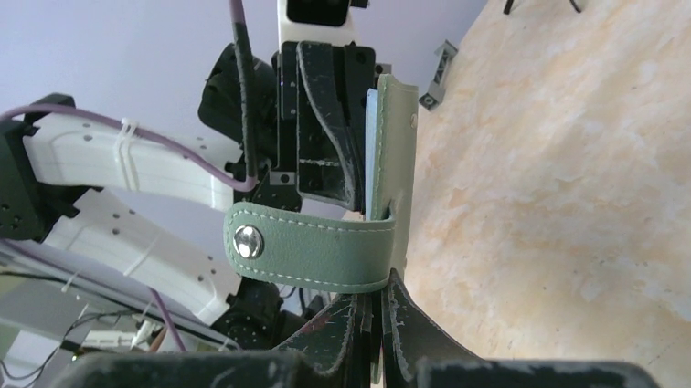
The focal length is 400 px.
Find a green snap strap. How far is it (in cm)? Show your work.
Pixel: (308, 251)
Edges: (225, 240), (390, 257)
Apparent size = sqrt((390 - 225)^2 + (257 - 240)^2) = 166 px
True size ≈ 4.6 cm
Depth = focal length * true size / apparent size = 400 * 4.6 / 166 = 11.1 cm
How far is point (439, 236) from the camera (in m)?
0.453
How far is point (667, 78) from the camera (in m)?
0.293
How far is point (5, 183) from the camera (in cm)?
35.4
